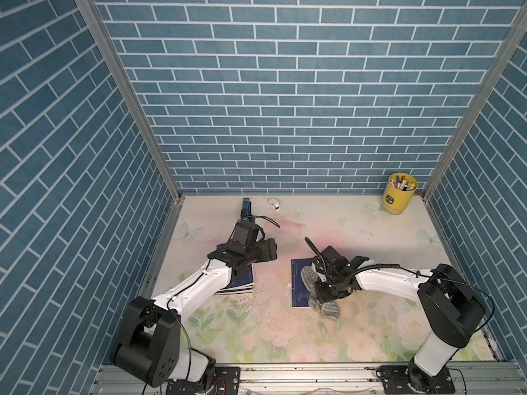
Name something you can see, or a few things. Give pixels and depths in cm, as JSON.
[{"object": "yellow pen holder cup", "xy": [398, 196], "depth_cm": 108.7}]
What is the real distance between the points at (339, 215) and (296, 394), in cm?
68.4
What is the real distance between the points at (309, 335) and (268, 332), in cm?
13.2
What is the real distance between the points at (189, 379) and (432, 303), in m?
0.547
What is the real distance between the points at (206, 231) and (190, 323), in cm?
38.0
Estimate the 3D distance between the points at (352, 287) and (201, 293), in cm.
37.1
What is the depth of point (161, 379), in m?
0.437
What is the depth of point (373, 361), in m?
0.792
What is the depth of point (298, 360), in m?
0.791
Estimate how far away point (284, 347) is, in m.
0.816
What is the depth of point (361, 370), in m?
0.785
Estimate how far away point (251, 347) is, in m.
0.814
